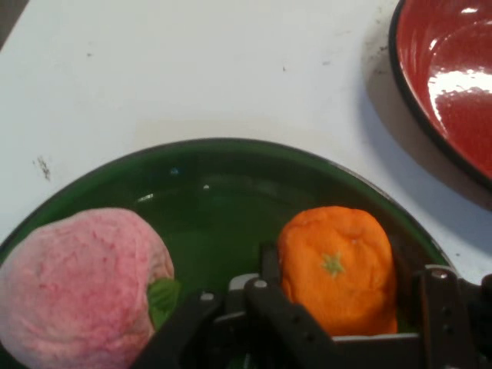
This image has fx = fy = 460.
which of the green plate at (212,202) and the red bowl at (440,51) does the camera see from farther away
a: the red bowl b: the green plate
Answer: a
